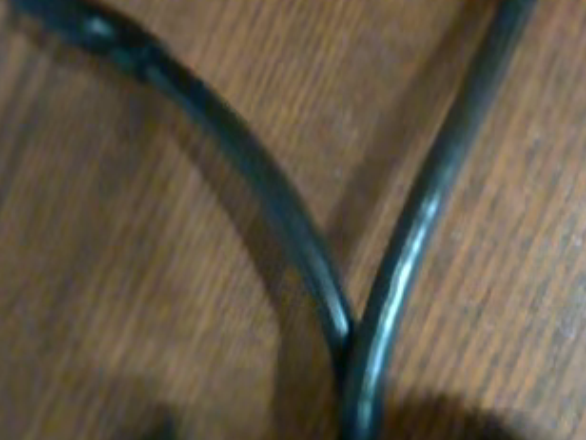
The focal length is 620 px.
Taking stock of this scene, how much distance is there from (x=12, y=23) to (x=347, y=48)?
0.222ft

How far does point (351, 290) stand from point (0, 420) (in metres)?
0.07

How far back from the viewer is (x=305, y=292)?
0.352 feet

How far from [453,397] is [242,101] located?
6.3 cm

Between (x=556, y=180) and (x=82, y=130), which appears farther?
(x=82, y=130)

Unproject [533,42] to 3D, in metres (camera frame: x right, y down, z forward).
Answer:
(0.041, -0.030, 0.102)

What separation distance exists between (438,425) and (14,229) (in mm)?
86

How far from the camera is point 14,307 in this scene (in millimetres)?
120

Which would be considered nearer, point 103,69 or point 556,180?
point 556,180

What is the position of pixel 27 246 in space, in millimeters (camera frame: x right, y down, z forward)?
(-50, 5, 121)

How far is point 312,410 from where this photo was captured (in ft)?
0.34

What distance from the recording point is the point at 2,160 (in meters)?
0.12

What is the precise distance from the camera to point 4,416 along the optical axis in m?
0.12

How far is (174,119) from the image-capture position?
116mm

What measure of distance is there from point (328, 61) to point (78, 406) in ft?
0.25

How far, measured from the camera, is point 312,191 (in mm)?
109

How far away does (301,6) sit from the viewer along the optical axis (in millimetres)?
112

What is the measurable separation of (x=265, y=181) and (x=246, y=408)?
3.9 cm

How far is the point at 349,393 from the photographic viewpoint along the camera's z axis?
0.10 m

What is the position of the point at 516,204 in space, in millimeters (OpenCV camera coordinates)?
(37, -3, 100)
